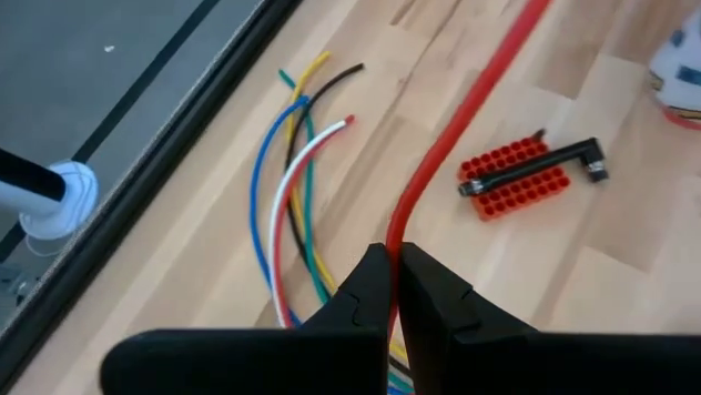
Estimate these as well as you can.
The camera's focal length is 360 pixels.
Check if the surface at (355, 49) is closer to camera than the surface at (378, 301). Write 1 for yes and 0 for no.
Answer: 0
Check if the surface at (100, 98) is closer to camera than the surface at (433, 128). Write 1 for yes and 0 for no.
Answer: 0
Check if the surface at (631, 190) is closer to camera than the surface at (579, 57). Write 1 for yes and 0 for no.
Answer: 1
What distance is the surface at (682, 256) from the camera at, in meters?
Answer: In camera coordinates, the surface at (682, 256) has a depth of 0.232 m.
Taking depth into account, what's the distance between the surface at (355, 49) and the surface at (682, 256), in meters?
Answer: The estimated distance from the surface at (682, 256) to the surface at (355, 49) is 0.297 m.
